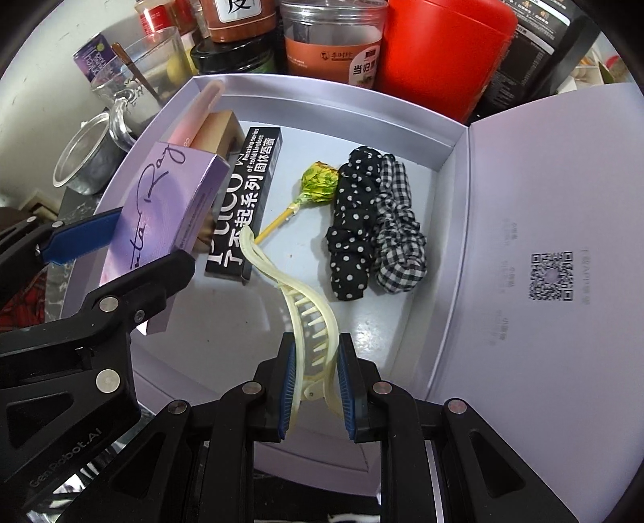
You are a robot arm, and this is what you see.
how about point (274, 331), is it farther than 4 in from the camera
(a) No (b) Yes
b
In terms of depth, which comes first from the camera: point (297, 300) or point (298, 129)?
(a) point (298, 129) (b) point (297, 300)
b
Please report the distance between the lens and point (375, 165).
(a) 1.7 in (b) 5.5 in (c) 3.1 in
b
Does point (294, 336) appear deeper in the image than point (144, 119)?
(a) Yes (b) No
b
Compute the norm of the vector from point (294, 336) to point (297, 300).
0.7 in.
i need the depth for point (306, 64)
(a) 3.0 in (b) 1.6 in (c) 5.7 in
c
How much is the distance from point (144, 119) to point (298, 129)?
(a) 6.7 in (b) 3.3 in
a
